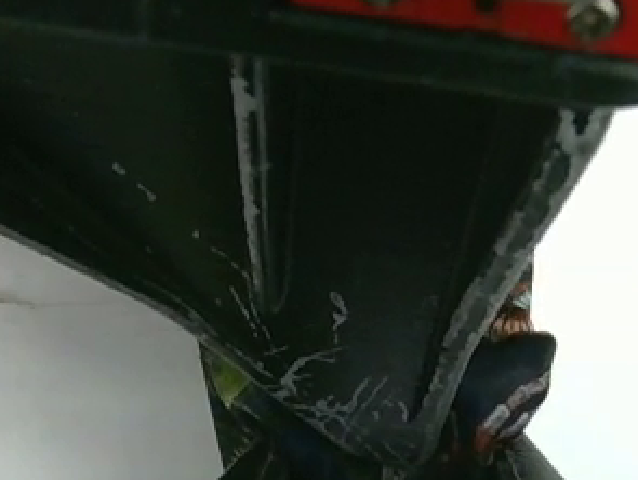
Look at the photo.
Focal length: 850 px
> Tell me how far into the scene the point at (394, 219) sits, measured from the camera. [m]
I'd say 0.08 m.
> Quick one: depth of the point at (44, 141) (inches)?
It's about 3 in away.
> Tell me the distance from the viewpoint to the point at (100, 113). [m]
Its depth is about 0.08 m.
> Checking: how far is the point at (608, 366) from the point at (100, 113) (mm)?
Estimated: 110 mm.
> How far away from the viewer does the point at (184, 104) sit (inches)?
Depth: 3 in.
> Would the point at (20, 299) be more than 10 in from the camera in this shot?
no
